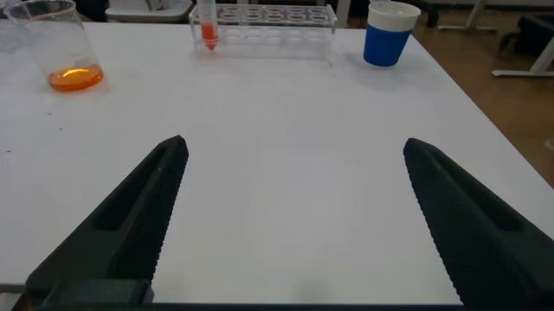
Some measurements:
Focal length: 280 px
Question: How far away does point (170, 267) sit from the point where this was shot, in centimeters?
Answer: 22.9

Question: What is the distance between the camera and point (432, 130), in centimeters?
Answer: 36.3

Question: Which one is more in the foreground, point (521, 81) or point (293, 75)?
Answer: point (293, 75)

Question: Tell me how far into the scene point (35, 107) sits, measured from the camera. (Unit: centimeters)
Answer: 38.4

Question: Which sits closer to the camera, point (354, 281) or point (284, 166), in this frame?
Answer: point (354, 281)

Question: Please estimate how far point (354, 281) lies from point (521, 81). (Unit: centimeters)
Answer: 249.8

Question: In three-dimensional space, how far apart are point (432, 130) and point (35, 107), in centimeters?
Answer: 53.8

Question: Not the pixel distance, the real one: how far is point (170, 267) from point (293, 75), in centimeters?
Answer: 34.5

